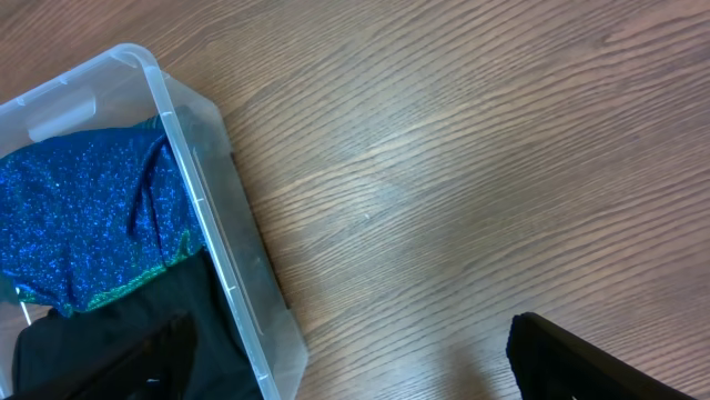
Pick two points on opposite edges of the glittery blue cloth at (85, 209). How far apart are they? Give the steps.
Actual size ≈ 17.0 cm
Edges: (59, 137), (118, 297)
Size in pixels = √((118 − 59)² + (297 − 137)²) = 171 px
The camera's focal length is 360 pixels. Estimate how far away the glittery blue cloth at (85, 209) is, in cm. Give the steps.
Distance from the camera = focal length × actual size / size in pixels = 360 × 17.0 / 171 = 35.8 cm
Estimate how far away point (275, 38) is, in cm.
42.8
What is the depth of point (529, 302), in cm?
39.4
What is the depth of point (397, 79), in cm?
40.7
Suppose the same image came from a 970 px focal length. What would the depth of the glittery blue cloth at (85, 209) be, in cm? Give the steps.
Distance from the camera = focal length × actual size / size in pixels = 970 × 17.0 / 171 = 96.4 cm
